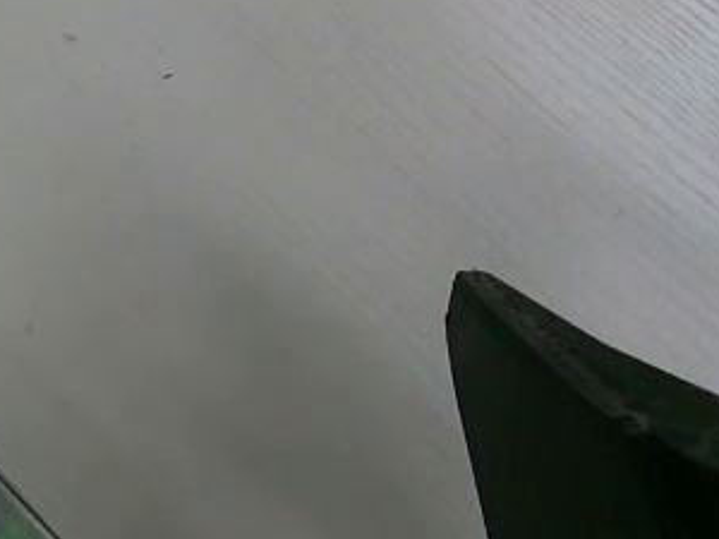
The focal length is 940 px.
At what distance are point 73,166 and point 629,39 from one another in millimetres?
182

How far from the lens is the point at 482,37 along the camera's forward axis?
290 mm

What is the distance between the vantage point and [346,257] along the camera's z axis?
0.996ft

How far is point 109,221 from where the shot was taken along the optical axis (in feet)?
1.03

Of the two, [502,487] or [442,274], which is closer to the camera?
[502,487]

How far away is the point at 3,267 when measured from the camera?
0.32 m

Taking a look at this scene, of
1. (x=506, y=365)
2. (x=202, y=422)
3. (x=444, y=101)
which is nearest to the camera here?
(x=506, y=365)

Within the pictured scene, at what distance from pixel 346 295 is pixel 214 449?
69 mm

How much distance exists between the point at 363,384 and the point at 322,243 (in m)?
0.05

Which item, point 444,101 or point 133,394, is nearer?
point 444,101

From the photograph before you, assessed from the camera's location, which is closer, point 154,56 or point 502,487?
point 502,487

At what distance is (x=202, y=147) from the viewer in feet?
1.01

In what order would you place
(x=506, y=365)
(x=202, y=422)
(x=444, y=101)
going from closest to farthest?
1. (x=506, y=365)
2. (x=444, y=101)
3. (x=202, y=422)

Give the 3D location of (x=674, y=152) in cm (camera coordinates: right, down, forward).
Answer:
(9.0, -3.5, 28.6)

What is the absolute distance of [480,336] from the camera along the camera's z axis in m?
0.14

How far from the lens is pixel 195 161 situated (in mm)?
308

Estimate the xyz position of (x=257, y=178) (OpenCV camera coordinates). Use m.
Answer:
(-0.033, -0.030, 0.305)

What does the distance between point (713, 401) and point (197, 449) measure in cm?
24.3

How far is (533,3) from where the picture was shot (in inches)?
11.29

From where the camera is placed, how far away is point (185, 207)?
310mm

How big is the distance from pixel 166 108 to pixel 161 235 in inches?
1.68

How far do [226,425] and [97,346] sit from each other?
0.05 metres

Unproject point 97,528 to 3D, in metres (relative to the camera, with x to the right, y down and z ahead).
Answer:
(-0.092, 0.090, 0.326)
